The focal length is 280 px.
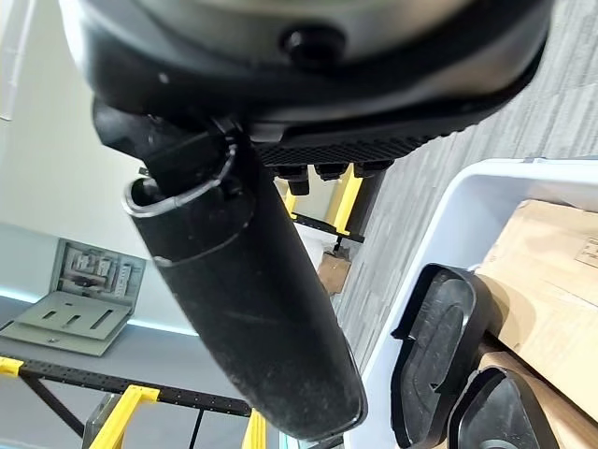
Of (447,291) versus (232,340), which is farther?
(447,291)

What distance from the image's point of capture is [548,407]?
0.912ft

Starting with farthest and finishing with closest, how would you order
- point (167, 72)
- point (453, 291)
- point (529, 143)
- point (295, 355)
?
point (529, 143) → point (453, 291) → point (295, 355) → point (167, 72)

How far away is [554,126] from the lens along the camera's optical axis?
2.579 feet

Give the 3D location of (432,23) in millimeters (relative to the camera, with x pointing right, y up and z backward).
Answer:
(20, 31, -40)

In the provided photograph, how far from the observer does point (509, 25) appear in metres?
0.042

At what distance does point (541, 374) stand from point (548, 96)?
0.894m

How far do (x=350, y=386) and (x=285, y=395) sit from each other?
20mm

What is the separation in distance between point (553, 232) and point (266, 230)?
43.5cm

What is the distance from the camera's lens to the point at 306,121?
0.172ft

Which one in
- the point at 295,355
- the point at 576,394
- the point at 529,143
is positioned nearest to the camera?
the point at 295,355

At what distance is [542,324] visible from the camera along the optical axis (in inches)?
13.16

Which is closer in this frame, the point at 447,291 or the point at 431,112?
the point at 431,112

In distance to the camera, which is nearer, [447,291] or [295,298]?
[295,298]

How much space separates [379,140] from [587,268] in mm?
394

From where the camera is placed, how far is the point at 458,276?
15.33 inches

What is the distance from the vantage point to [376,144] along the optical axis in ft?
0.216

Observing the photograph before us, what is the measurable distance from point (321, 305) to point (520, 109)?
1.201 metres

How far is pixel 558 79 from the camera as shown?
80.5 cm

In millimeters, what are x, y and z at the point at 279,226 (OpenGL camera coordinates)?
(-4, 2, -60)

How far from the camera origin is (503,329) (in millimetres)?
373

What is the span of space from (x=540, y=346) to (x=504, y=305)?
0.210 ft

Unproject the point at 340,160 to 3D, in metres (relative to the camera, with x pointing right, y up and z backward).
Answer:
(0.012, 0.021, -0.078)
